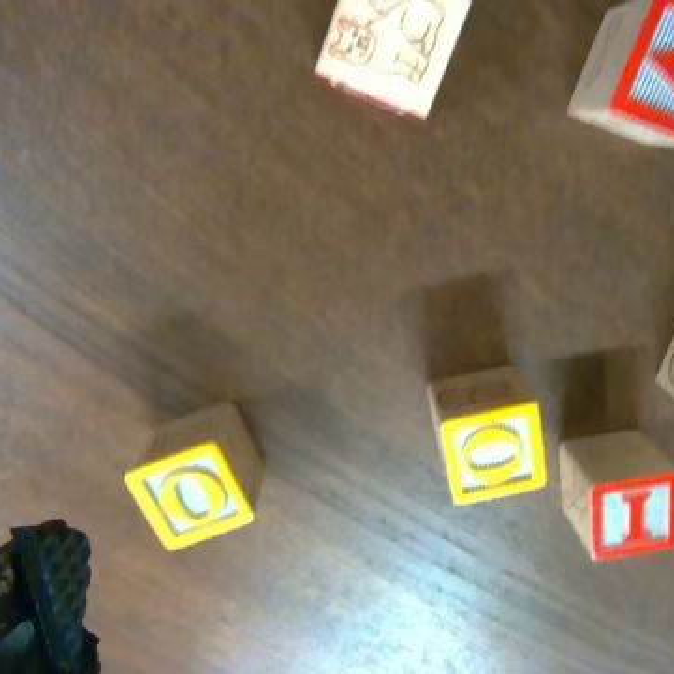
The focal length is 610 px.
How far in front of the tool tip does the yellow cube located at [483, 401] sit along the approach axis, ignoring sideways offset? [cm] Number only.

9.1

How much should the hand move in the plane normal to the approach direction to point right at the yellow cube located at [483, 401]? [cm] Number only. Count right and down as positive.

+3.1, +2.8

